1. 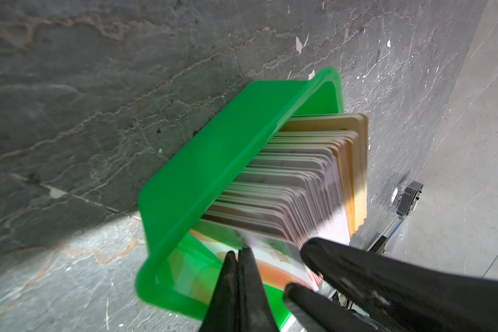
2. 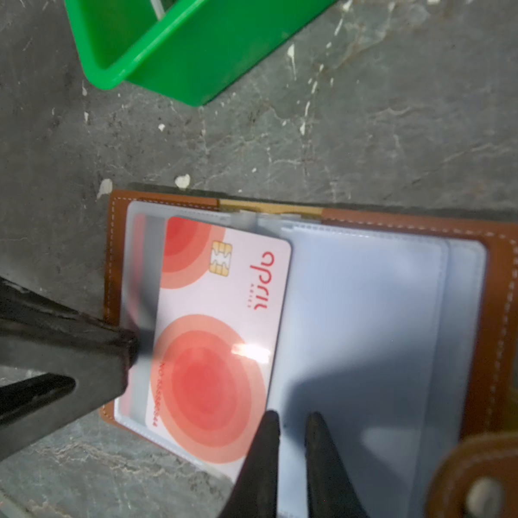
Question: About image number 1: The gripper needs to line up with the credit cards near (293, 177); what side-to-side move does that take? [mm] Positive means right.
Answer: +20

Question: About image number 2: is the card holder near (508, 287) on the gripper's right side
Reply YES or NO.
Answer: YES

